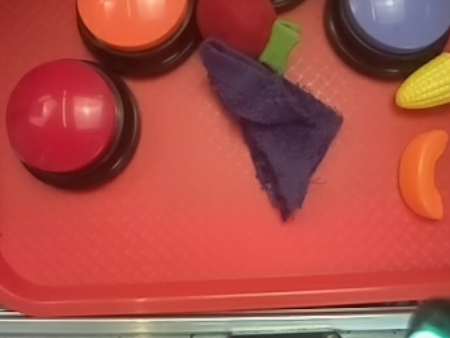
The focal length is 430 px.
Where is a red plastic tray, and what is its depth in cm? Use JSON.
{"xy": [174, 246], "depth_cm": 28.9}
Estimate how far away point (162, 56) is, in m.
0.276
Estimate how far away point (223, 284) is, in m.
0.286
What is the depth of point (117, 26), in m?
0.259
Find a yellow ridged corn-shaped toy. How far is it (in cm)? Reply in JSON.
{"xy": [431, 83], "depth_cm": 27.1}
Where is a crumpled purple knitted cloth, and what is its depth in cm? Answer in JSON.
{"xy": [275, 127], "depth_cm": 27.3}
